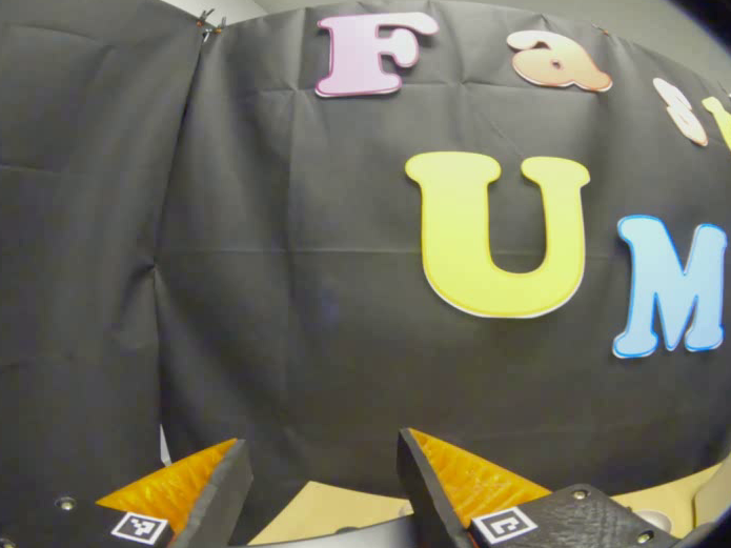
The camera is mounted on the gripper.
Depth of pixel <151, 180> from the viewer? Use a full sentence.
From the viewpoint of this photo, pixel <151, 180> is 62.1 cm away.
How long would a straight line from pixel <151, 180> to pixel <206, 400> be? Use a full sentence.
The straight-line distance between pixel <151, 180> and pixel <206, 400> is 57.5 cm.
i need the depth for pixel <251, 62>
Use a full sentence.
The distance between the lens and pixel <251, 62> is 69.1 cm.
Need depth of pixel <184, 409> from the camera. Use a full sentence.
Pixel <184, 409> sits 60.5 cm from the camera.
